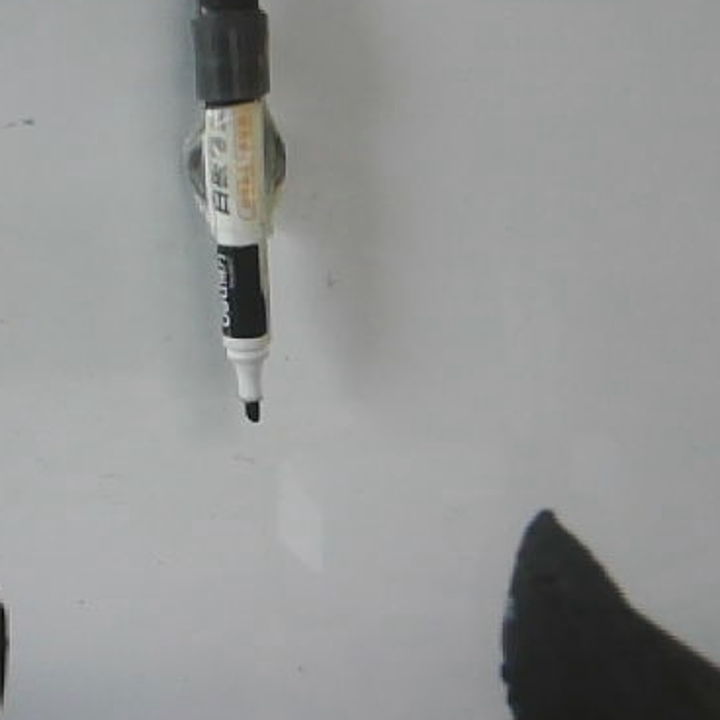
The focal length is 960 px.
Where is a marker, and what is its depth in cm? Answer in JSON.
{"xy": [229, 26], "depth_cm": 24.7}
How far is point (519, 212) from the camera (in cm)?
30.1
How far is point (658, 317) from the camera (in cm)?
32.1
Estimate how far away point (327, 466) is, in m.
0.339
